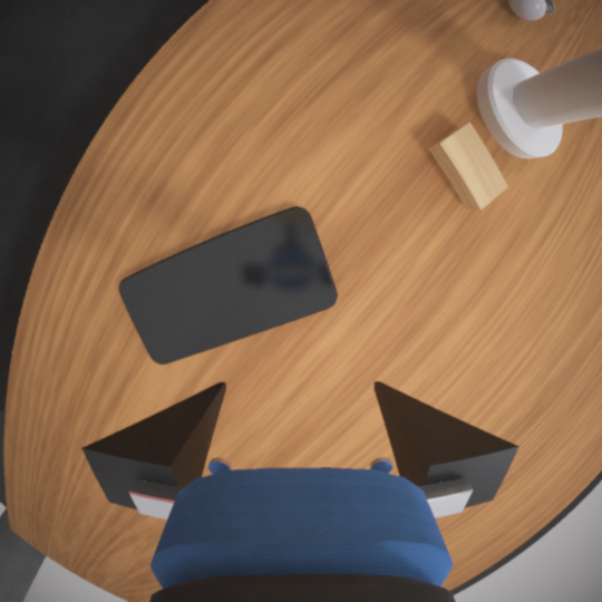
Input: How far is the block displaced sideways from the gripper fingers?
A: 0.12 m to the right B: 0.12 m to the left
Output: A: 0.12 m to the right
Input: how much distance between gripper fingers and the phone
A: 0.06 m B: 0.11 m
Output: B: 0.11 m
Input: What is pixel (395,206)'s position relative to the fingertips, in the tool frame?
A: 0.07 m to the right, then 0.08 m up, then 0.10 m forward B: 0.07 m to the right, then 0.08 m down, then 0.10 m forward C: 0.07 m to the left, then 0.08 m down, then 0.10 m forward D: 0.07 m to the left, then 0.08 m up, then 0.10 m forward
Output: A: 0.07 m to the right, then 0.08 m up, then 0.10 m forward
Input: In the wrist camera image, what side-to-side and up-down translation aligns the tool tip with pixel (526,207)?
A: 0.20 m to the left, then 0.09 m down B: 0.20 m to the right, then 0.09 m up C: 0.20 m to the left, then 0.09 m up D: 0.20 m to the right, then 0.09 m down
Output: B: 0.20 m to the right, then 0.09 m up
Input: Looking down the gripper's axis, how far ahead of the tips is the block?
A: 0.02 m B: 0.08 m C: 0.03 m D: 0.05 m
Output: B: 0.08 m
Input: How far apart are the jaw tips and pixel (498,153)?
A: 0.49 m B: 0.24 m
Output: B: 0.24 m
